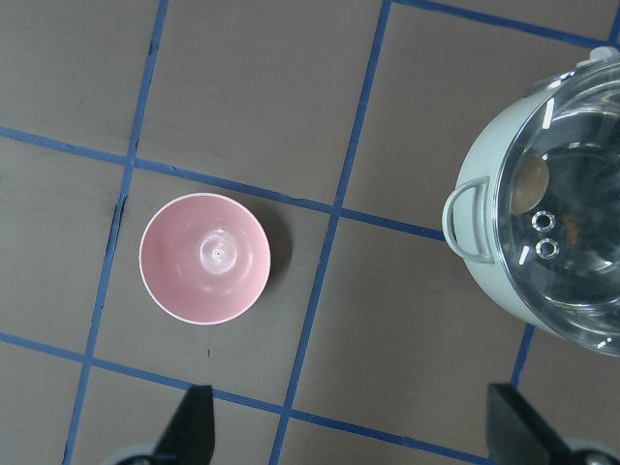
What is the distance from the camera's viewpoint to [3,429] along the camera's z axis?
0.537 metres

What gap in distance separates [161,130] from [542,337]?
1.592 ft

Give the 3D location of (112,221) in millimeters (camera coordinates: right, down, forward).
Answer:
(-232, -12, 516)

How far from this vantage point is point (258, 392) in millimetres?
518

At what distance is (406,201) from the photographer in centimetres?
49.7

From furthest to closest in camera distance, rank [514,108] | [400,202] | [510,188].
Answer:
[400,202]
[514,108]
[510,188]

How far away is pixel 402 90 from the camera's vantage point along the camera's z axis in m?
0.490

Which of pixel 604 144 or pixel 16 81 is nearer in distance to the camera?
pixel 604 144

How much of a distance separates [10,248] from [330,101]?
0.410 m

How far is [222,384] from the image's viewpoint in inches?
20.48

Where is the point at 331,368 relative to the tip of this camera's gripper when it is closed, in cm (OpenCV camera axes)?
(0.8, 9.8, 35.2)

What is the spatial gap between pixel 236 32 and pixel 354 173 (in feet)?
0.667

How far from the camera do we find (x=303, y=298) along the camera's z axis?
50.9 cm

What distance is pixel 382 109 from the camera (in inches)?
19.38

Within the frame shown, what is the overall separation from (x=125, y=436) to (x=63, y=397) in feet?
0.286

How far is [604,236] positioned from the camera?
17.55 inches

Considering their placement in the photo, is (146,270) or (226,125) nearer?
(146,270)

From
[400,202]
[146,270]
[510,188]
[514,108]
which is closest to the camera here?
[510,188]

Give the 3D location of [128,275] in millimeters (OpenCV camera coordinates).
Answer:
(-215, 51, 519)

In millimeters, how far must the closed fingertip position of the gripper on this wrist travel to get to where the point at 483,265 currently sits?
277

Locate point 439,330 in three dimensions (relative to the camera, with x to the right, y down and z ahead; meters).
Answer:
(0.140, 0.111, 0.503)

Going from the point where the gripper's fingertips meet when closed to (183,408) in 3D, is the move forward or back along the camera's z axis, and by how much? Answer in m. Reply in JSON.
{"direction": "back", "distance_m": 0.032}

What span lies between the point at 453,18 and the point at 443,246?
0.809 ft

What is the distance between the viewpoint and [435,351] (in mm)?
505

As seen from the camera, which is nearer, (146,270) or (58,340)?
(146,270)

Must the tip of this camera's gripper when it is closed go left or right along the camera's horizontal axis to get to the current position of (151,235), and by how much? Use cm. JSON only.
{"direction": "left", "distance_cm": 18.0}

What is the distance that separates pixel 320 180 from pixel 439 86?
0.540ft
